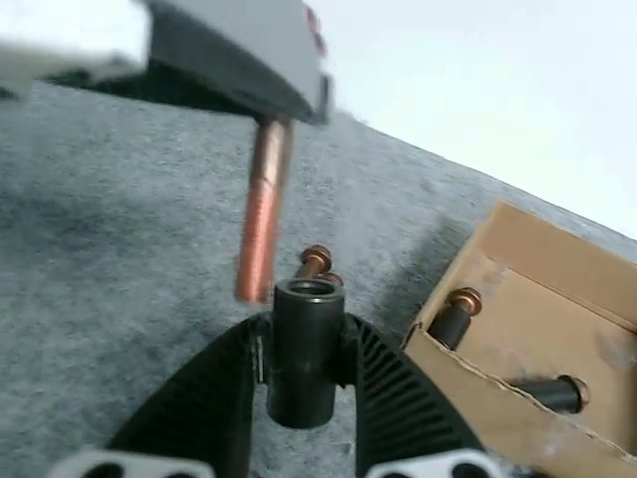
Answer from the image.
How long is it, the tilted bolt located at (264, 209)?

about 47 mm

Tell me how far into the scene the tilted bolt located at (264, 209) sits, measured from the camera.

about 109 mm

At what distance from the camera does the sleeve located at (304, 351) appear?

about 112 mm

